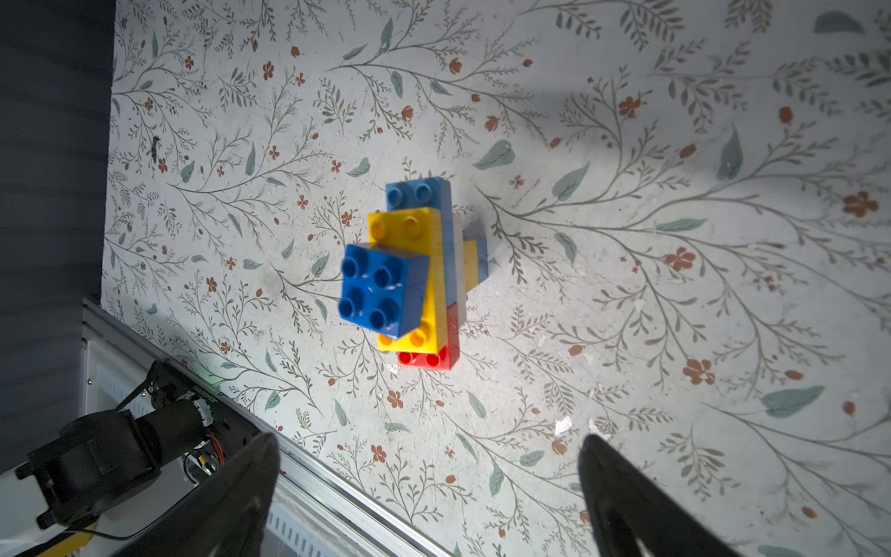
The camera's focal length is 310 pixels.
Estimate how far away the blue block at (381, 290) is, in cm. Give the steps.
Real size ≈ 3.5 cm
Opposite edges: (342, 283), (424, 298)
Apparent size = √((424 - 342)² + (298 - 283)²) = 83 px
Depth = focal length · real size / apparent size = 310 · 3.5 / 83 = 13.1 cm
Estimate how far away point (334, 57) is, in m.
0.30
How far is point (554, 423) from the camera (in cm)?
26.1
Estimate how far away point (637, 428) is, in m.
0.24
